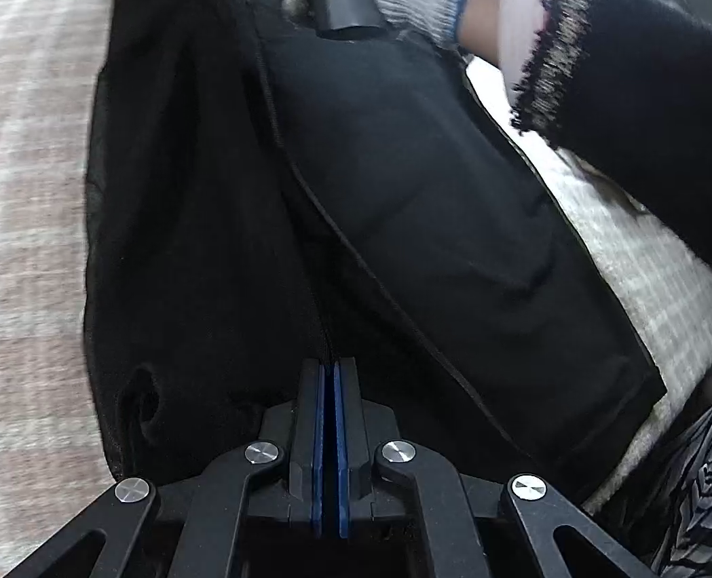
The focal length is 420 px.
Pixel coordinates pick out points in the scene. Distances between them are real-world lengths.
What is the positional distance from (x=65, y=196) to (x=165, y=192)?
44mm

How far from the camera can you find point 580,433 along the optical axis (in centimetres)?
17.8

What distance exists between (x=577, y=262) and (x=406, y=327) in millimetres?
162

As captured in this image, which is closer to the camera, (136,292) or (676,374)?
(136,292)

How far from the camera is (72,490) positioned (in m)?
0.091

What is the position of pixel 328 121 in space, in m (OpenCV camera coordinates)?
(-0.015, -0.095, 0.222)

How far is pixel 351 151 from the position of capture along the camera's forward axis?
8.47 inches

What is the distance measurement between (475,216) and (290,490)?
197mm

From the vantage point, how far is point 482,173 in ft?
0.855

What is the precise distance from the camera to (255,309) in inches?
5.73

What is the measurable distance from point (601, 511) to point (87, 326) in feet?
0.801

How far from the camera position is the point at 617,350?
9.06 inches

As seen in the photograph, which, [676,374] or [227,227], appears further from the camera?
[676,374]

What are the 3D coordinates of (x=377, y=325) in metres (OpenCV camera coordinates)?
(0.008, 0.015, 0.166)

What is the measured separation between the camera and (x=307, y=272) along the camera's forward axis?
16.4cm

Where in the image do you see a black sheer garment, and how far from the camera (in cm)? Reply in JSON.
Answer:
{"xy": [215, 190], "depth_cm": 16.5}

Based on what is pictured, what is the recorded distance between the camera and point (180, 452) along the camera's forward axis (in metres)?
0.111
